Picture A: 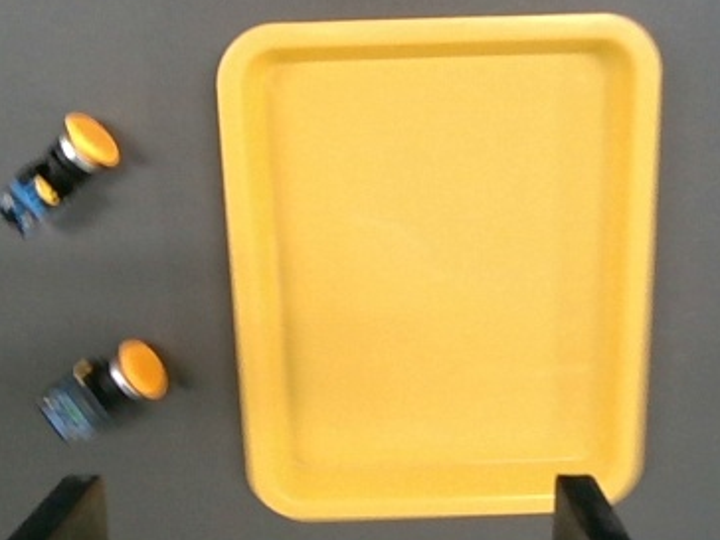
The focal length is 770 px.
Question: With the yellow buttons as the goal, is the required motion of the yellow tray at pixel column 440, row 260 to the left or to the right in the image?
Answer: left

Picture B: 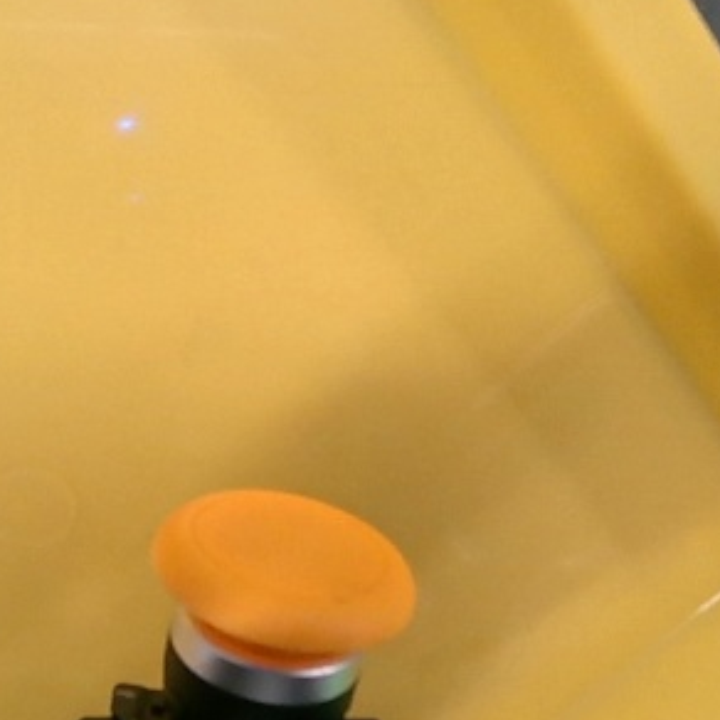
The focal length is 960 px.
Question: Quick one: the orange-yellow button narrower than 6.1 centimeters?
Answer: yes

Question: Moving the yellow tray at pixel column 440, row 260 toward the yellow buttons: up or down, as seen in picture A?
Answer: up

